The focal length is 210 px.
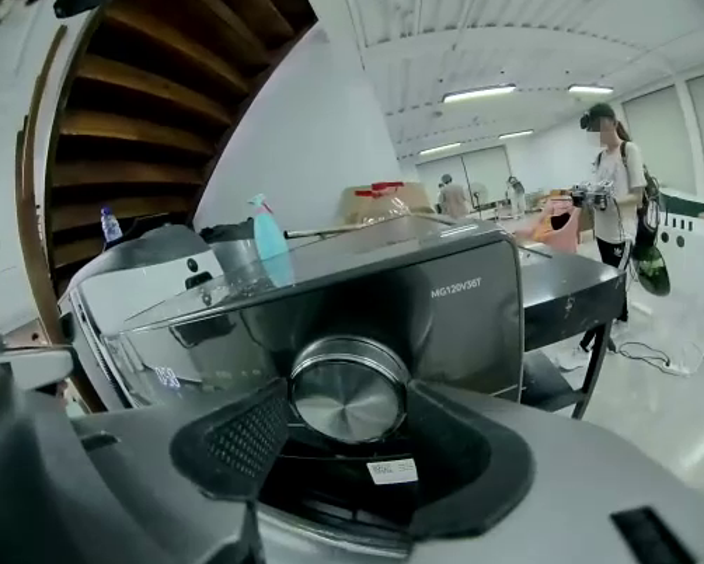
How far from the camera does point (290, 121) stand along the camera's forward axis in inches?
53.40

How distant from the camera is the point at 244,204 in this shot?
61.56 inches

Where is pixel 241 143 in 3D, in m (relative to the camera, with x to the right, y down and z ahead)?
(-0.865, -1.093, 1.387)

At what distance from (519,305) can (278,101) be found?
1945 millimetres

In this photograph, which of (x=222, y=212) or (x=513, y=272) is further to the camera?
(x=222, y=212)

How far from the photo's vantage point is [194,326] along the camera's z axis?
0.13 m

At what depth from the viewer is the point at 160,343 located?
142 millimetres

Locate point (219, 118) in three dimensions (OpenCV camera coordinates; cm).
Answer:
(-95.8, -119.1, 115.9)

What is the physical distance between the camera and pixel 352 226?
1017 mm

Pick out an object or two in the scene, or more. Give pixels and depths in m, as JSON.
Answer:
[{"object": "dial", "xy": [348, 397], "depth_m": 0.094}]

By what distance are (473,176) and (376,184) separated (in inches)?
264.28

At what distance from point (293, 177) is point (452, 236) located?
1675mm

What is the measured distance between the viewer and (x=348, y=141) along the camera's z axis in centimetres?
150.3

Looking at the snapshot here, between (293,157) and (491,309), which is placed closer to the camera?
(491,309)

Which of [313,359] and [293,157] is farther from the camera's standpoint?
[293,157]

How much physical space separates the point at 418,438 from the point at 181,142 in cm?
189.3

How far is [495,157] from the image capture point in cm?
535.4

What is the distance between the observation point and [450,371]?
111mm
